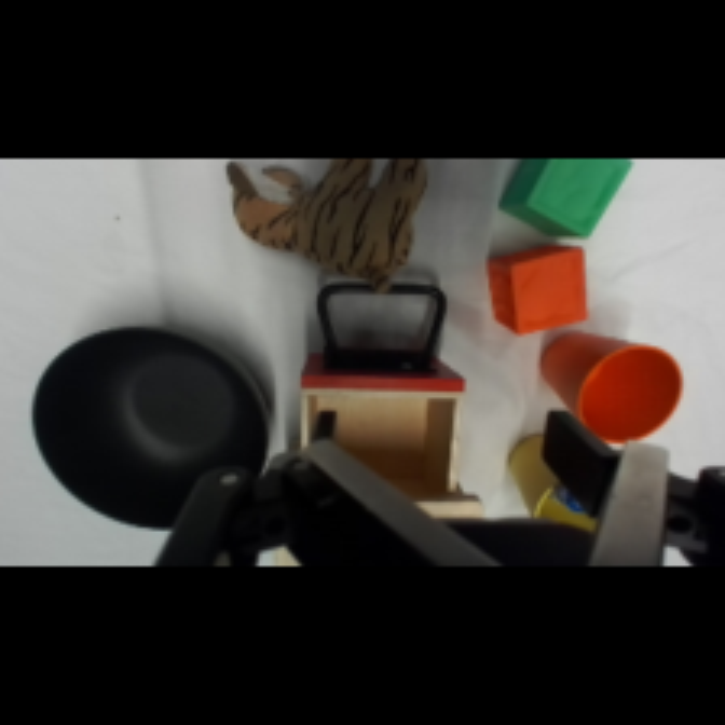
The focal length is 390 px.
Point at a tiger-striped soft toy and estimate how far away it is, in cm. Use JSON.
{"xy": [344, 224], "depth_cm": 26.9}
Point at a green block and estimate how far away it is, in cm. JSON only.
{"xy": [561, 199], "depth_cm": 28.2}
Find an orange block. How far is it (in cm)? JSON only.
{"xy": [538, 289], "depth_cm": 30.4}
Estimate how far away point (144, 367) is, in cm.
35.6
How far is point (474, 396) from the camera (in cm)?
38.3
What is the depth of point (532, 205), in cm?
28.2
